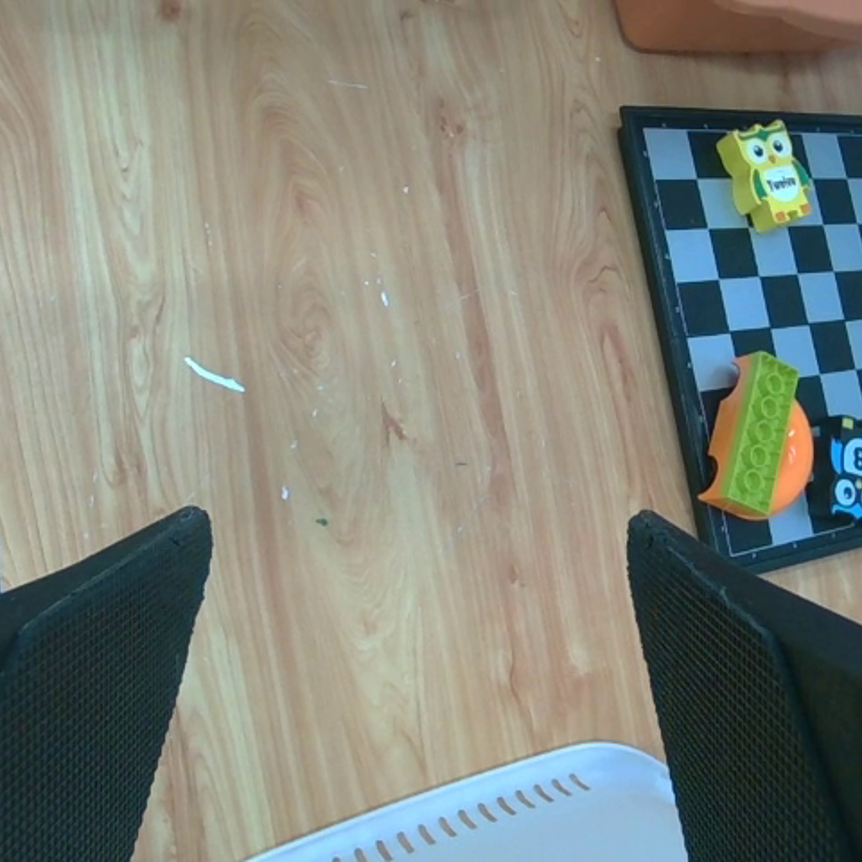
In the pointing direction, the distance still to close between the jaws and the white basket located at column 579, row 803 is 3.5 cm.
Compared with the jaws, the white basket located at column 579, row 803 is off to the right.
